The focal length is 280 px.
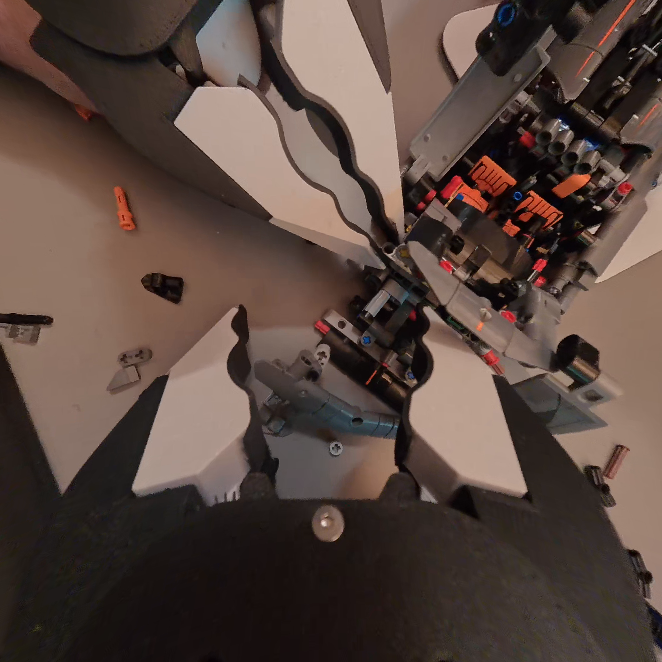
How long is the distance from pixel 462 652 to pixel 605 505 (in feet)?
0.714

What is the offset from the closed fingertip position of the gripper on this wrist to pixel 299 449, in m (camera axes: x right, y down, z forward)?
(-0.019, 0.082, 0.006)

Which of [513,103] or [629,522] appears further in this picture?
[629,522]

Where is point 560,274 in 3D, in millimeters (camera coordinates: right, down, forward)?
(127, -31, 154)

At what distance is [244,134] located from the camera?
9.3cm

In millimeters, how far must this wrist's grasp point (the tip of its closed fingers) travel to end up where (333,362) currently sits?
37

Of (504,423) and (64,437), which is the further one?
(64,437)

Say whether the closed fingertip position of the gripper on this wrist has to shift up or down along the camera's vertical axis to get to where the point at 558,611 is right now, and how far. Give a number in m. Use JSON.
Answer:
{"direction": "down", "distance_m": 0.056}

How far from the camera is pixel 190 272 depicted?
0.532 feet

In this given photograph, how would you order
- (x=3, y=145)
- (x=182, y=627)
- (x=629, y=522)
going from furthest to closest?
(x=629, y=522) > (x=3, y=145) > (x=182, y=627)

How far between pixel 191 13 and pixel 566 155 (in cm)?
16.5

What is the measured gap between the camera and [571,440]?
18.3 cm

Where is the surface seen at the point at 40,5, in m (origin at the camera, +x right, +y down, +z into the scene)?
(-0.069, -0.077, 0.066)

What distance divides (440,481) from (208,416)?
6.0 cm

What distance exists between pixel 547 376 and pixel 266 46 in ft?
0.494

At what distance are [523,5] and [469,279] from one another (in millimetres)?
90

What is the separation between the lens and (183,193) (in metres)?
0.167

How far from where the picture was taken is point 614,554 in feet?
0.162

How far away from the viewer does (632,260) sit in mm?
205

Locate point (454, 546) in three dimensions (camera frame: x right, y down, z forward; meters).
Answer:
(0.021, 0.036, 0.047)

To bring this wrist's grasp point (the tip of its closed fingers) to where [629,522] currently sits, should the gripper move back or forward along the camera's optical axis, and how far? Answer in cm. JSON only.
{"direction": "forward", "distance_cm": 2.9}

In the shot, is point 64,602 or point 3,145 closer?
point 64,602

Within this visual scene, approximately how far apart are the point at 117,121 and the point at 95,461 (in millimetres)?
95

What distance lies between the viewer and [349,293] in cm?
17.5

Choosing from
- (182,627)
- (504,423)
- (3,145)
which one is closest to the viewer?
(182,627)

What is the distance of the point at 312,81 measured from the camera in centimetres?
9.2

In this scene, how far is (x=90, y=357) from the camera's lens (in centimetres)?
14.8
